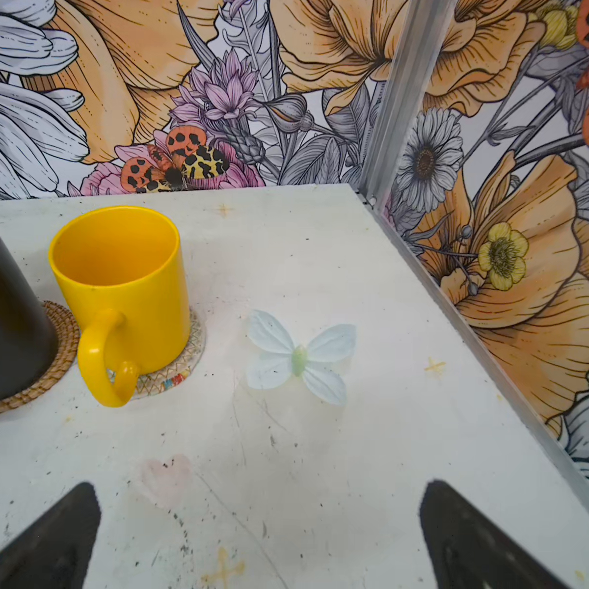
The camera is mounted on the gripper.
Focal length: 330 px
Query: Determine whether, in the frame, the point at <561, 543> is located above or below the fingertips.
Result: Below.
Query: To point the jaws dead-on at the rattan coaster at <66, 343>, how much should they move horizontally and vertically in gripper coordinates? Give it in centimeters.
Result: Left 16.4 centimetres, down 6.3 centimetres.
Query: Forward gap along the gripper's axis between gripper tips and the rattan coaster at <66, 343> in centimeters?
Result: Around 18.3 centimetres.
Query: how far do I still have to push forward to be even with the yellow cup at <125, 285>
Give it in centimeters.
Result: Around 11.7 centimetres.
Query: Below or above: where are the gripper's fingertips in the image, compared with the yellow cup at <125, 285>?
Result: Below.
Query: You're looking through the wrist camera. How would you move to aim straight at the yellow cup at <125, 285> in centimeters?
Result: Left 7.6 centimetres, up 1.4 centimetres.
